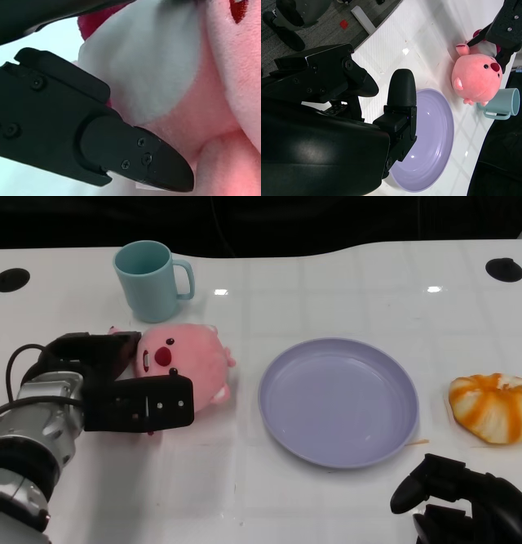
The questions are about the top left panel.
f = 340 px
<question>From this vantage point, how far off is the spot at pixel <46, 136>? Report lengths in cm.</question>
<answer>9.2 centimetres</answer>
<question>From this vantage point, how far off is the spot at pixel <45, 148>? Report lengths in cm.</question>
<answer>9.2 centimetres</answer>
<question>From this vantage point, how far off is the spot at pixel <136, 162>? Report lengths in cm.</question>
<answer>10.9 centimetres</answer>
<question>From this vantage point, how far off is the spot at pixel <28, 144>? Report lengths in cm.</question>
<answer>8.9 centimetres</answer>
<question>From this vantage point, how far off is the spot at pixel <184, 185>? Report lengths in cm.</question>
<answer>12.5 centimetres</answer>
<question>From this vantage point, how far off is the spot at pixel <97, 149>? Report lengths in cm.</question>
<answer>10.0 centimetres</answer>
